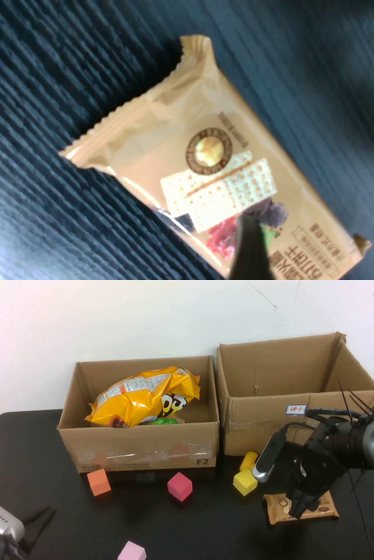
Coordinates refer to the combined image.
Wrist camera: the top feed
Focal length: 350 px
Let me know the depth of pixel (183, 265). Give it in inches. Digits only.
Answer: 6.7
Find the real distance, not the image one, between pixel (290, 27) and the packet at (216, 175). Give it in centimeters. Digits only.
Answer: 7.3
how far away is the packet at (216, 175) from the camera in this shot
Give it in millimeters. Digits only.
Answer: 136
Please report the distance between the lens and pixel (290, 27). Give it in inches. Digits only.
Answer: 6.1
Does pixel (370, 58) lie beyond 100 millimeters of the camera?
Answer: yes
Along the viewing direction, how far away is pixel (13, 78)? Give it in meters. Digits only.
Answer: 0.123
